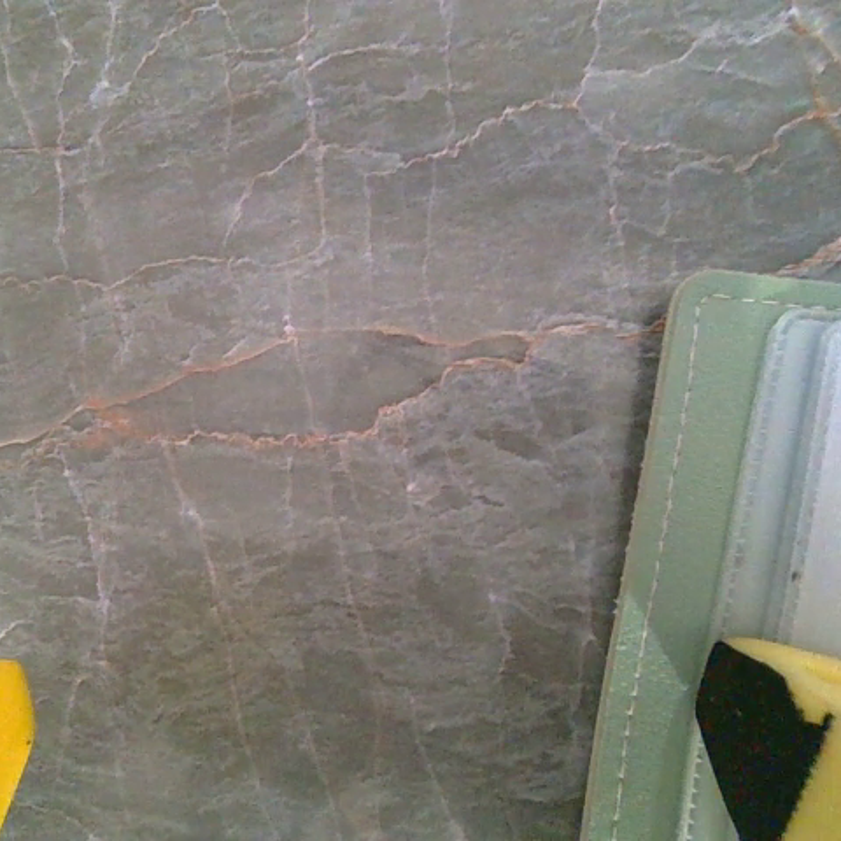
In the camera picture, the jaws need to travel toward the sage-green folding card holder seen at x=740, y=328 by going up.
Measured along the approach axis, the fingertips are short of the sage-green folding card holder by 26 mm.
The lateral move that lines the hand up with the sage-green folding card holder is 53 mm right.
